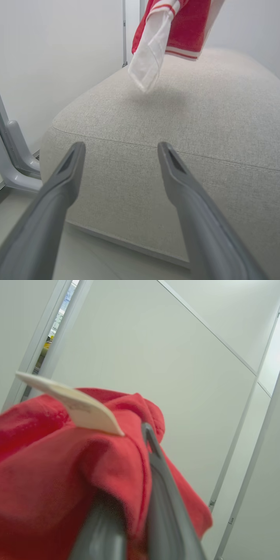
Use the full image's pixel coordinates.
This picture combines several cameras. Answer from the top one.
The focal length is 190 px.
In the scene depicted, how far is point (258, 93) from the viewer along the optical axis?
385mm

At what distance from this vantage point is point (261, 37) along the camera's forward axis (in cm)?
107.9

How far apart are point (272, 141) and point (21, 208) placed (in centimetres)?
66.5

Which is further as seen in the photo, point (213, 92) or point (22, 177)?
point (22, 177)

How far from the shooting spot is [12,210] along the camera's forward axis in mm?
563

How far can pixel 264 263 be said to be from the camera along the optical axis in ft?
0.955

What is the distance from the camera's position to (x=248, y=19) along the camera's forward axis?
1.047 metres

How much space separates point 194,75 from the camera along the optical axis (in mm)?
476

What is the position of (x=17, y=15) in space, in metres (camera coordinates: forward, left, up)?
(0.506, 0.358, 0.366)

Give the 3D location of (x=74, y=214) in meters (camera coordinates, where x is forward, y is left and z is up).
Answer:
(0.390, 0.138, -0.156)

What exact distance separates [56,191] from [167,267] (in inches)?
19.01

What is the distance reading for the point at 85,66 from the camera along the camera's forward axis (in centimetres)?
91.0

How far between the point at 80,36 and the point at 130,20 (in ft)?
1.974

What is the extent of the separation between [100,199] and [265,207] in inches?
9.74

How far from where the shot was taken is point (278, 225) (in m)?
0.256

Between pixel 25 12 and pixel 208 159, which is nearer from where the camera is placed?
pixel 208 159

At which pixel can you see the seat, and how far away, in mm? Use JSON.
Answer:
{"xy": [228, 128], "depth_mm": 295}

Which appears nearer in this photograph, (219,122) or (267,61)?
(219,122)
